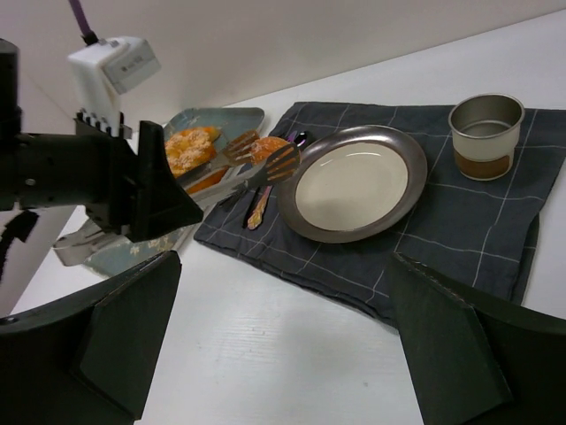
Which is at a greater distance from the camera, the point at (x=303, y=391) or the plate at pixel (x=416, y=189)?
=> plate at pixel (x=416, y=189)
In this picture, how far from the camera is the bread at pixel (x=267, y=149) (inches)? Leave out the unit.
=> 15.7
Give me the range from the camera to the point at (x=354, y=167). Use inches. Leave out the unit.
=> 21.0
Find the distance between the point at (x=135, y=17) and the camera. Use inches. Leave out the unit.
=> 28.3
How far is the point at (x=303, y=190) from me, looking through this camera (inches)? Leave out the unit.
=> 21.5
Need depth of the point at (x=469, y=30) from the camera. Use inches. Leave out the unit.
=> 24.9
